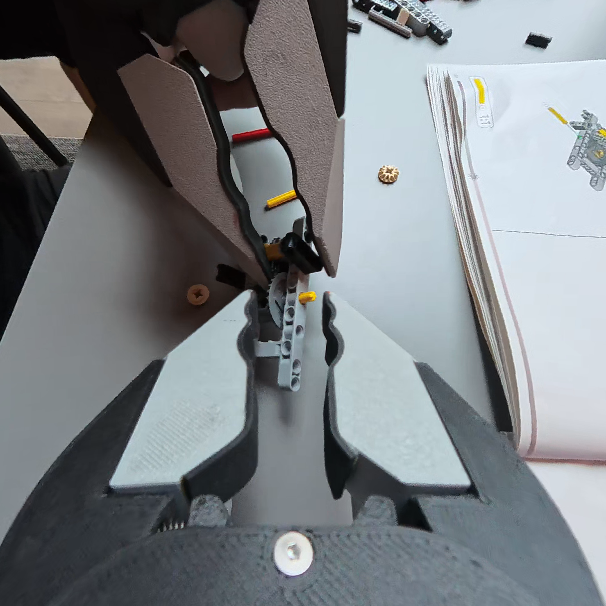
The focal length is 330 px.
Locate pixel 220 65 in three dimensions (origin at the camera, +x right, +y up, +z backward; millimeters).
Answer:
(-34, 95, -140)

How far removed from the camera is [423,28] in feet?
0.88

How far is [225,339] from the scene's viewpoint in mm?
102

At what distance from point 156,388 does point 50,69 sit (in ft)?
5.89

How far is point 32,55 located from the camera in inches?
11.52

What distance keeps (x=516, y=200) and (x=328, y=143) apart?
0.457 ft

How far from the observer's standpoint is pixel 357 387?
0.09m

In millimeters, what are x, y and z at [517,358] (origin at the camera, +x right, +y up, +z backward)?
(100, -27, -157)

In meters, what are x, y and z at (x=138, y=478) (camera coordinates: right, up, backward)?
(-0.032, -0.034, -0.060)

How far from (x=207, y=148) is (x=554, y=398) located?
184 mm

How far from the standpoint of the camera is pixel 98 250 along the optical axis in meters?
0.20

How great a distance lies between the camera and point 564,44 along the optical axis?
268 millimetres

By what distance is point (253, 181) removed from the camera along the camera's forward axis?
22.4 centimetres

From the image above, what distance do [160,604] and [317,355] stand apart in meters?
0.14

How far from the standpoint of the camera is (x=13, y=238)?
0.961ft

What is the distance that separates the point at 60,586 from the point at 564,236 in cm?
25.1

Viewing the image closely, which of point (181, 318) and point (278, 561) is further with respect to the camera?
point (181, 318)

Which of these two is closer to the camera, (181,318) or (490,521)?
(490,521)

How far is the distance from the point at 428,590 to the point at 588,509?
0.16 meters

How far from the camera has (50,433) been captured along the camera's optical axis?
16.3cm
